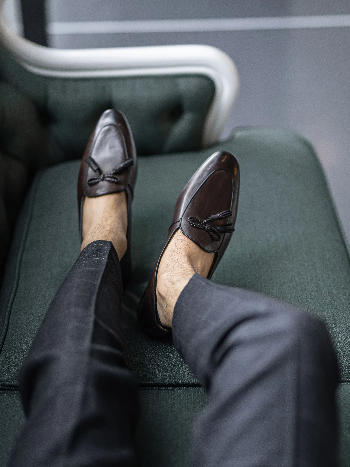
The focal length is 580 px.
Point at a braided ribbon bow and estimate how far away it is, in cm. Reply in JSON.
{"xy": [108, 176], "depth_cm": 89.2}
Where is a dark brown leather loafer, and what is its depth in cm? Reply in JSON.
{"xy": [199, 223], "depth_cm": 82.9}
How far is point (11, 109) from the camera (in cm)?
93.6
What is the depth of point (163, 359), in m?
0.726
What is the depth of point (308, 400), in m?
0.549
